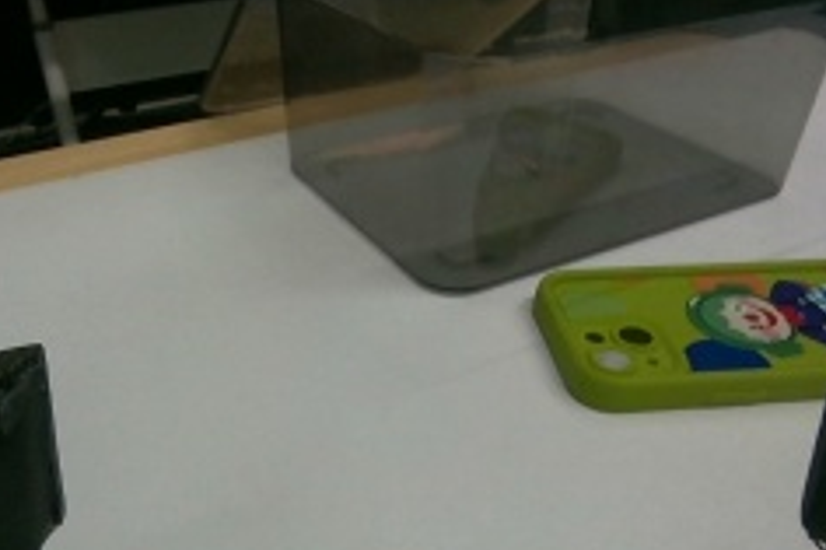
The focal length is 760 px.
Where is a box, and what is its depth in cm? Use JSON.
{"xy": [547, 92], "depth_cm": 28.2}
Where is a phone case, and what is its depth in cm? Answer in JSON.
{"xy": [729, 334], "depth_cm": 28.2}
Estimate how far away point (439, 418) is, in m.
0.26
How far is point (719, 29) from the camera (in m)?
0.31
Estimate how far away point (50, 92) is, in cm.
157.6
